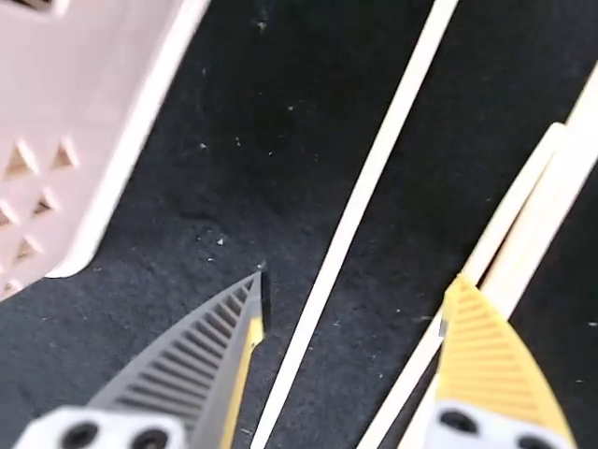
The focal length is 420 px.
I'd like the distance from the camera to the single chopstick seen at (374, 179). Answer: roughly 12.4 cm
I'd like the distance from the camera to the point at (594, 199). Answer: roughly 11.6 cm
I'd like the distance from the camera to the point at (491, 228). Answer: roughly 12.3 cm
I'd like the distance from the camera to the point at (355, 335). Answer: roughly 14.2 cm
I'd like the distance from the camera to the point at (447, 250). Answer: roughly 12.7 cm
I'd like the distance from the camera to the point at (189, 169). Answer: roughly 13.0 cm
